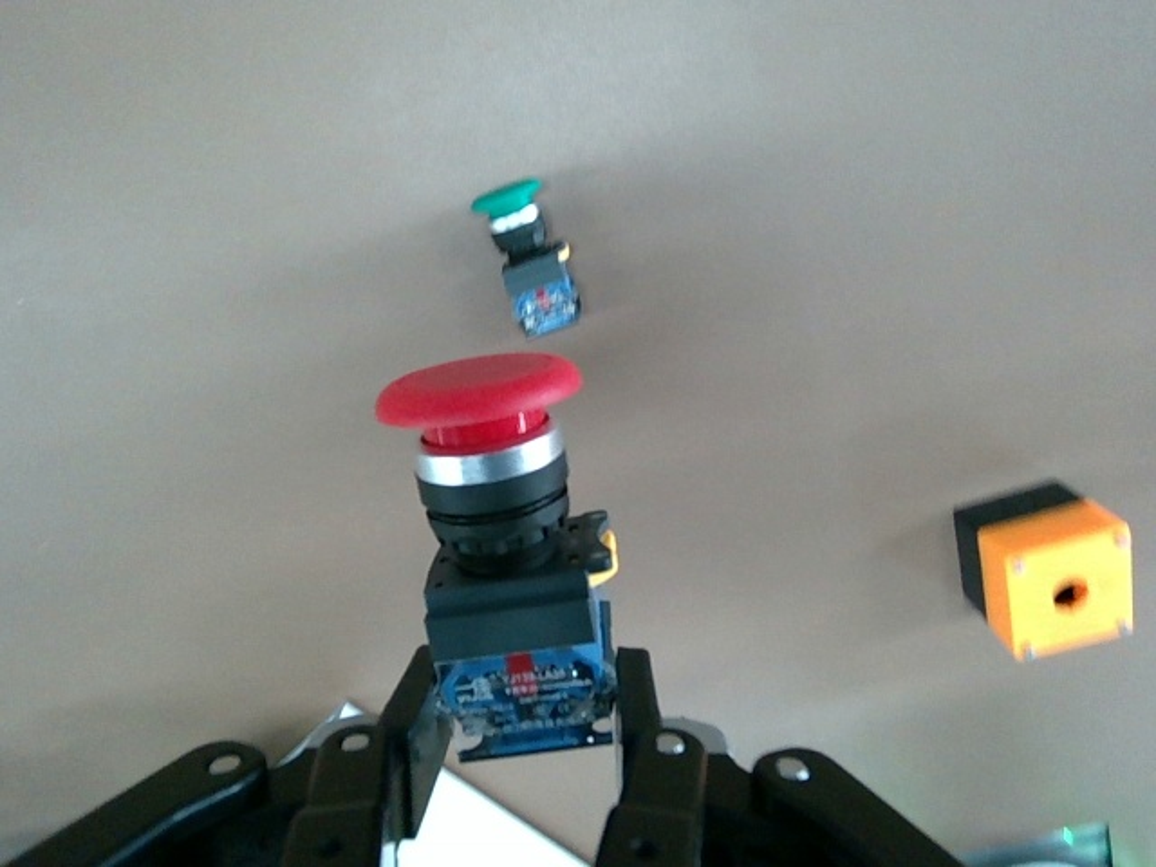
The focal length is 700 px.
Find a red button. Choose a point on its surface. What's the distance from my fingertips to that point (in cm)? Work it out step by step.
Where the fingertips would meet: pixel (536, 690), depth ≈ 16.4 cm
Red button: pixel (479, 405), depth ≈ 12.2 cm
Ahead = object depth − fingertip depth = 12.2 − 16.4 = -4.2 cm
Right of the fingertips ≈ -0.7 cm
Down from the fingertips ≈ -6.5 cm
Total distance = √(ahead² + right² + down²) = √((-4.2)² + (-0.7)² + (-6.5)²) = 7.8 cm
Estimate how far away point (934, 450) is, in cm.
44.6
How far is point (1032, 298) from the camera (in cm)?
40.8
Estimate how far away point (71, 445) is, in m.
0.429
